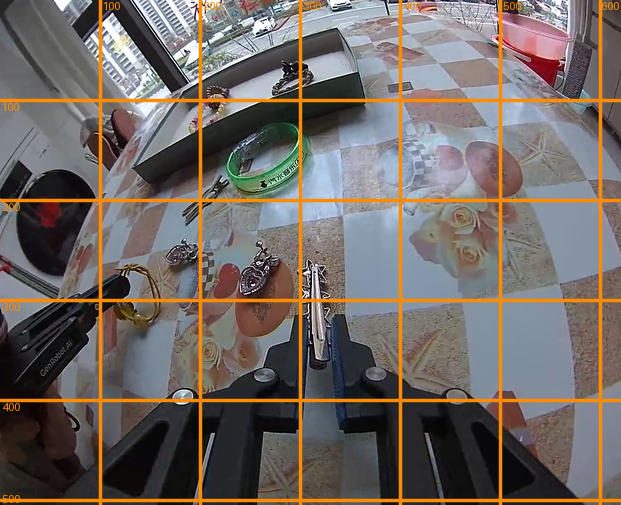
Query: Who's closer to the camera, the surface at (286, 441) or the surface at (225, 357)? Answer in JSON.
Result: {"estimate": "surface at (286, 441)"}
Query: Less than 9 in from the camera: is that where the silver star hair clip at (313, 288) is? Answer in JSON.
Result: {"estimate": true}
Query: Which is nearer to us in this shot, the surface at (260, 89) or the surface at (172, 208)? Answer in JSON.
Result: {"estimate": "surface at (172, 208)"}
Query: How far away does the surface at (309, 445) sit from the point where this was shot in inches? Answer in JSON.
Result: {"estimate_in": 4.3}
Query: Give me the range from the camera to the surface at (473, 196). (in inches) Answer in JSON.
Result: {"estimate_in": 5.5}
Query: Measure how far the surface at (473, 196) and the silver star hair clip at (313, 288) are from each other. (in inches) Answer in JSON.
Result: {"estimate_in": 4.4}
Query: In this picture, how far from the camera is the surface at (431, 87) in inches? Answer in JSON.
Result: {"estimate_in": 7.9}
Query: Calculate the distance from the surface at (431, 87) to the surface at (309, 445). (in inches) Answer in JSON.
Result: {"estimate_in": 11.7}
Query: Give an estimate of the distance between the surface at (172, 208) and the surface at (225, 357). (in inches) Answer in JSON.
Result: {"estimate_in": 6.9}
